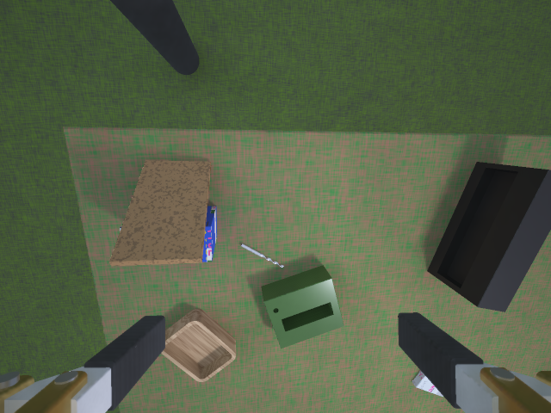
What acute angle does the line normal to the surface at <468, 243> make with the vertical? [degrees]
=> roughly 90°
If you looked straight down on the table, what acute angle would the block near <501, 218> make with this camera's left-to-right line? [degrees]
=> roughly 74°
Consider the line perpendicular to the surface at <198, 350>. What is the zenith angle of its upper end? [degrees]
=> roughly 0°
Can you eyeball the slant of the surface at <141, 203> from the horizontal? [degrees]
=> roughly 57°
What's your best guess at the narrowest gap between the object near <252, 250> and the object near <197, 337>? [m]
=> roughly 0.09 meters
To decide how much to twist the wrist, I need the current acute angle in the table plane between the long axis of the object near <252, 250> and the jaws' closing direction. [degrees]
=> roughly 35°
